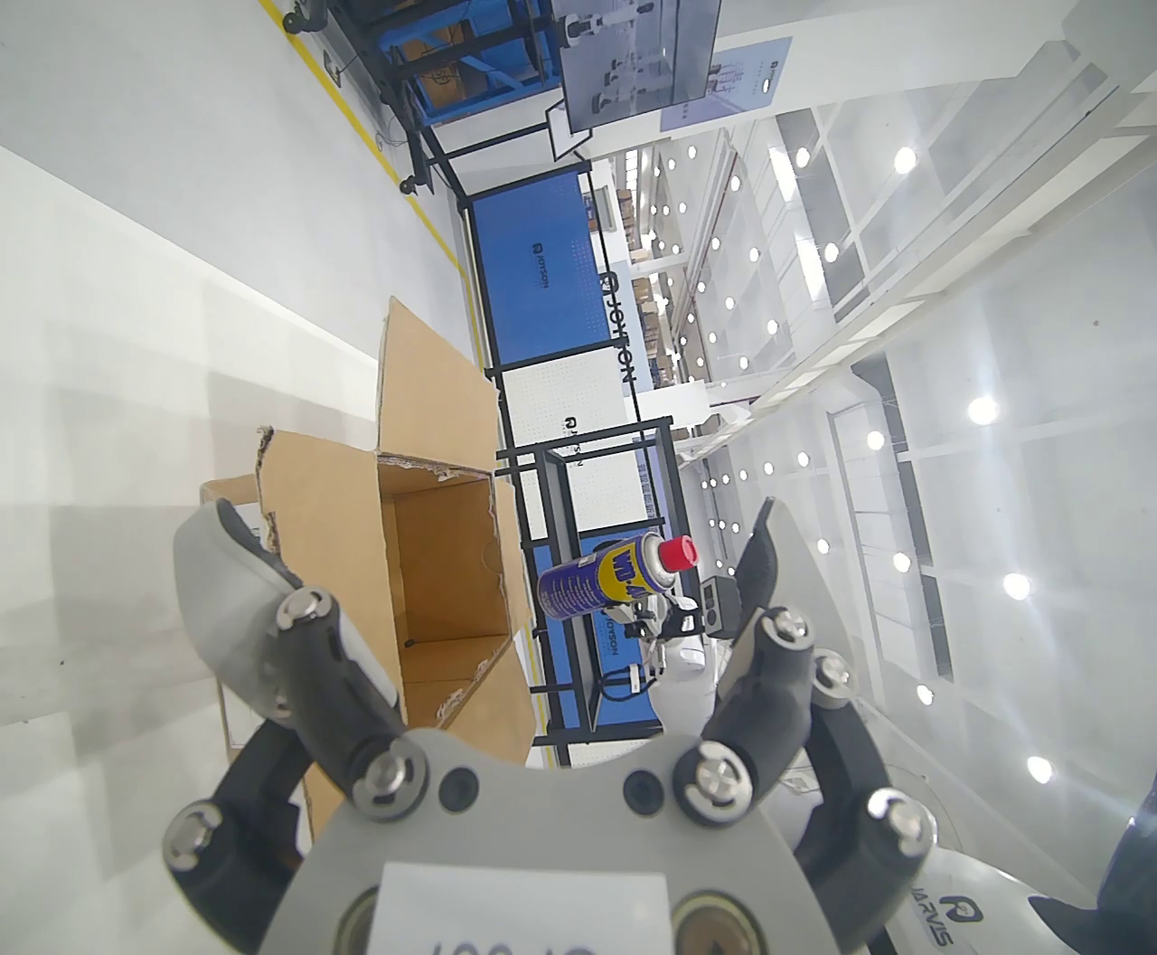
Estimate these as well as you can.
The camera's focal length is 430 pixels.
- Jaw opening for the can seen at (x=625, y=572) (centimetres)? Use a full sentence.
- Measured across, the can seen at (x=625, y=572) comes to 6.1 cm.
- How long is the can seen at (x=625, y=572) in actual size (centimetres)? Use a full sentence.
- The object referred to as the can seen at (x=625, y=572) is roughly 18.9 cm long.
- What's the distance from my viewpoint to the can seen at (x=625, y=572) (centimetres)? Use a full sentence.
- The can seen at (x=625, y=572) lies at roughly 45.1 cm from the camera.
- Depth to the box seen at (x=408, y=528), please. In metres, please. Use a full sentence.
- The box seen at (x=408, y=528) is at a depth of 0.627 m.
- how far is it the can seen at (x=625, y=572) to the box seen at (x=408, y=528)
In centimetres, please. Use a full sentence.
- Taking depth into account, the can seen at (x=625, y=572) and the box seen at (x=408, y=528) are 33.6 cm apart.
